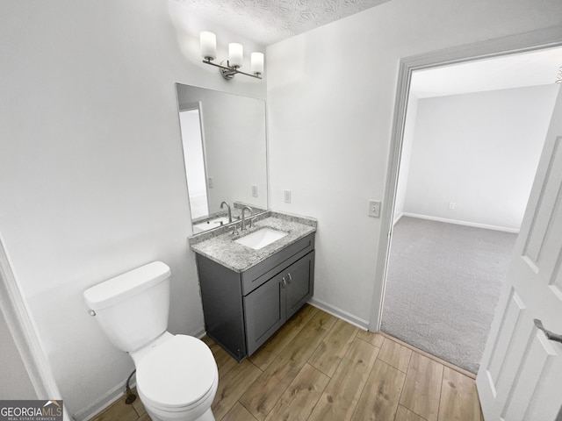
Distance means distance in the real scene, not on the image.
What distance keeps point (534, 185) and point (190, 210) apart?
1.93 meters

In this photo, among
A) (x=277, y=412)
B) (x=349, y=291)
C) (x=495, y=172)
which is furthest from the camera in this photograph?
(x=495, y=172)

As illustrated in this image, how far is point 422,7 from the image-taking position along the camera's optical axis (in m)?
1.30

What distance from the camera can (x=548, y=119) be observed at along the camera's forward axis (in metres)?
3.55

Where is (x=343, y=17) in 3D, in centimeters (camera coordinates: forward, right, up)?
(156, 42, 129)

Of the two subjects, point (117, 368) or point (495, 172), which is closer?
point (117, 368)

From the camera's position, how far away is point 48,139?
1062 mm

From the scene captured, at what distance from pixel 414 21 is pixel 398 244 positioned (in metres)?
2.97

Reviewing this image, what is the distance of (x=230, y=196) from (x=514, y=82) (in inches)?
170

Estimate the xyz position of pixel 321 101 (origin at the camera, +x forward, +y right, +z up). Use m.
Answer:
(1.77, 0.31, 0.83)

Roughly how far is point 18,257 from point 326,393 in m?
1.79

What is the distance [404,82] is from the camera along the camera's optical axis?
144 centimetres

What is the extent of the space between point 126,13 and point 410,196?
5186mm

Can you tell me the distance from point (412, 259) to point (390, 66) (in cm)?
255

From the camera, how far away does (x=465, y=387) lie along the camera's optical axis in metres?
1.49

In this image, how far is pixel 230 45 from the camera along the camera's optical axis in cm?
154

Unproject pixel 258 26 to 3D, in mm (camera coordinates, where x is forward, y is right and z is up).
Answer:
(1642, -158, 1298)

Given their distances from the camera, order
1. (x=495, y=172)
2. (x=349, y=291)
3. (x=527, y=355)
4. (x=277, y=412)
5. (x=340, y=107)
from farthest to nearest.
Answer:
(x=495, y=172) → (x=349, y=291) → (x=340, y=107) → (x=277, y=412) → (x=527, y=355)

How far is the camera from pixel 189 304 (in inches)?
70.0

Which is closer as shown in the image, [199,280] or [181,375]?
[181,375]

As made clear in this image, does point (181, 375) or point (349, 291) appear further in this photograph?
point (349, 291)

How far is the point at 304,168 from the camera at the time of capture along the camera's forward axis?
200 centimetres

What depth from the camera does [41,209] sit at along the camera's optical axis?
1076 mm
